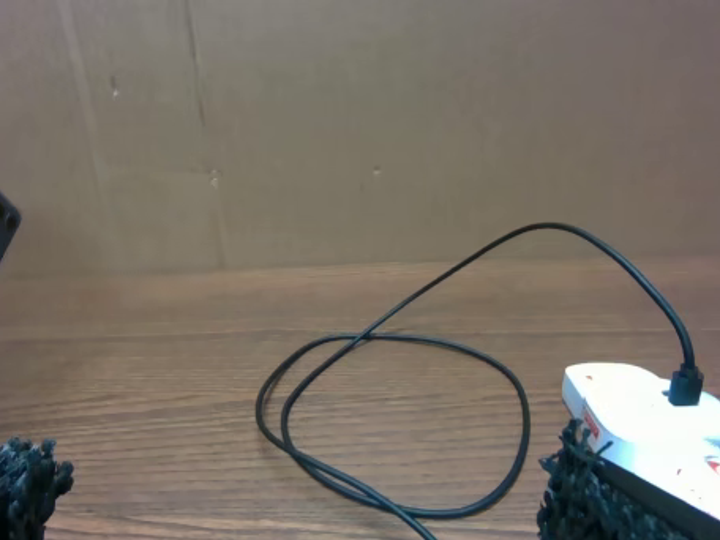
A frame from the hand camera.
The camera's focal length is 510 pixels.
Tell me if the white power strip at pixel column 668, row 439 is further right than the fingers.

Yes

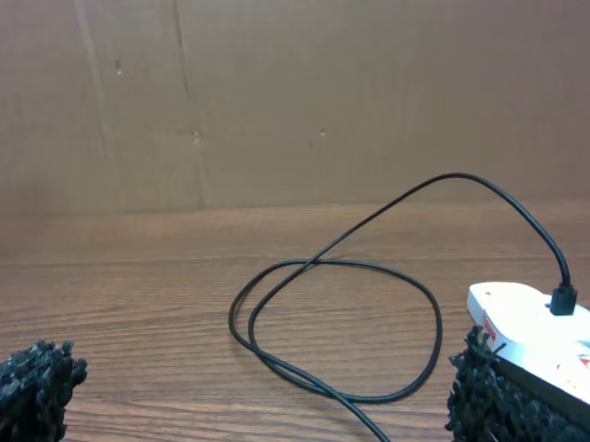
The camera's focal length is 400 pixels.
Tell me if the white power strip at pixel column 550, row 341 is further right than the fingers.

Yes

